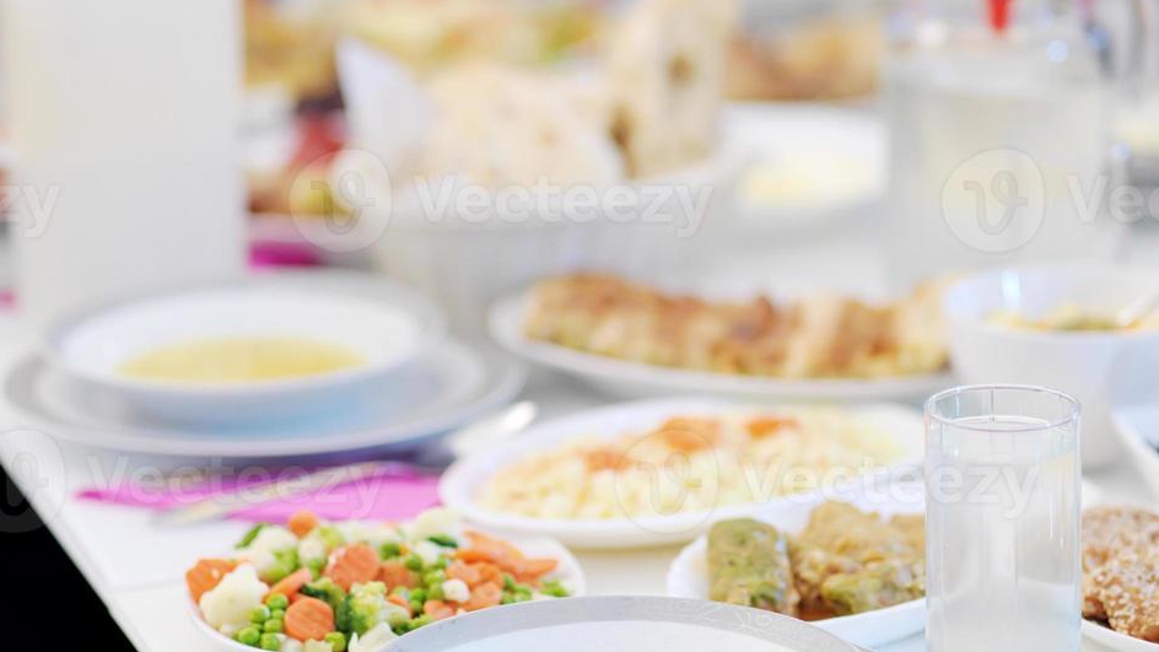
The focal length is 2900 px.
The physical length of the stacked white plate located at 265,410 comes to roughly twenty-eight centimetres.
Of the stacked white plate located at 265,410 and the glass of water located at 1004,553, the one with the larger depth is the stacked white plate.
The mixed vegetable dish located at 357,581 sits one hundred twenty-nine centimetres from the camera.
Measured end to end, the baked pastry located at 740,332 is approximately twenty-three centimetres.
